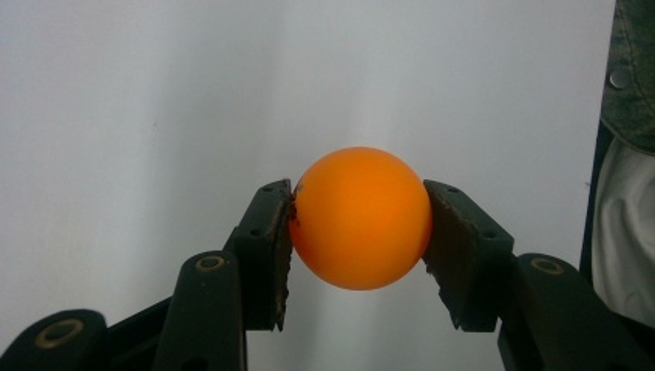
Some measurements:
### Edge to edge, how wide is the small smooth orange ball? Tell me briefly.
roughly 3.3 cm

